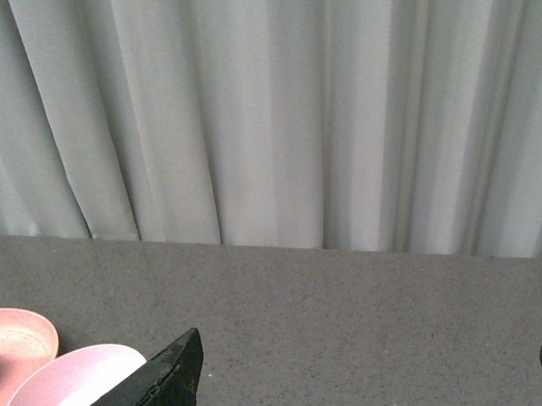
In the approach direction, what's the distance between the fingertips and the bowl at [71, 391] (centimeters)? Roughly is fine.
21 cm.

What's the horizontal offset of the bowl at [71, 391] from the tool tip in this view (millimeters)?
276 mm to the left.

